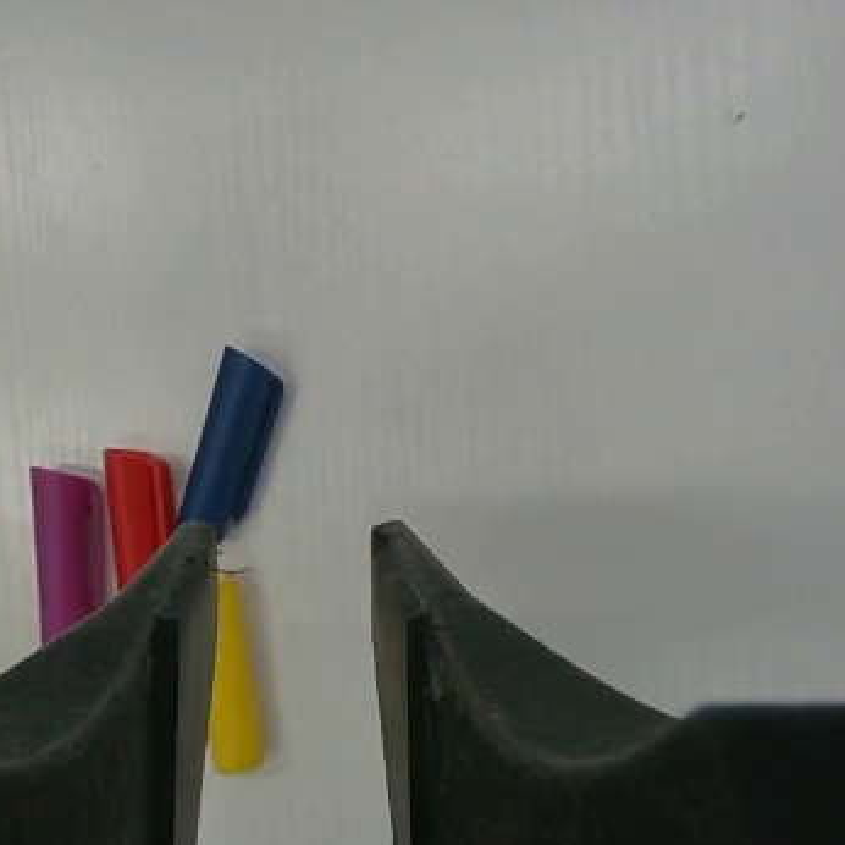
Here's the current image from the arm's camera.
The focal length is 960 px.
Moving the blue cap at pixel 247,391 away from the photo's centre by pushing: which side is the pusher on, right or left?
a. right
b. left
a. right
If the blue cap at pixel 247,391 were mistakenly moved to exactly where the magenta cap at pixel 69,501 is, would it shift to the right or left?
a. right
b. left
b. left
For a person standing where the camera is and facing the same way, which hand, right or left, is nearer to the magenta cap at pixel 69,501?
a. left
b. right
a. left
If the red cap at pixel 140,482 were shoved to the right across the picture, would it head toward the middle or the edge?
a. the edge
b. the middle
b. the middle
